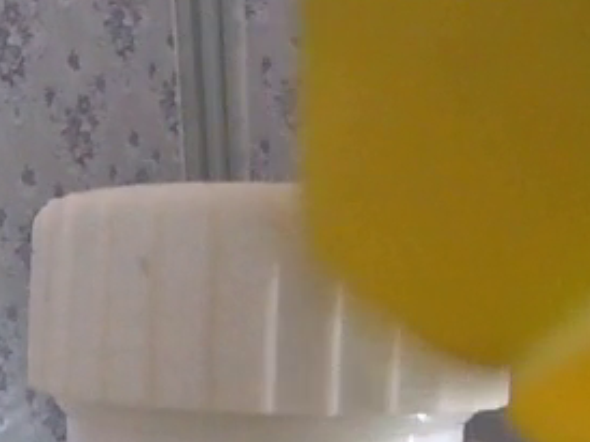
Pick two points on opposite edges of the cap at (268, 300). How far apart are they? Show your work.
True span: about 1.5 cm
Edge pixels: (268, 184), (268, 412)
Apparent span = 412 - 184 = 228 px
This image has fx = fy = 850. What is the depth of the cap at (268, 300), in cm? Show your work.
Distance = focal length * true span / apparent span = 850 * 1.5 / 228 = 5.6 cm
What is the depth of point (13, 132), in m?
0.534
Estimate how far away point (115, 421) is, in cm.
6.1
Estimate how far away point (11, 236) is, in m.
0.551
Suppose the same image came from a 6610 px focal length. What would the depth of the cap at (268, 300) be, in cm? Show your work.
Distance = focal length * true span / apparent span = 6610 * 1.5 / 228 = 43.5 cm
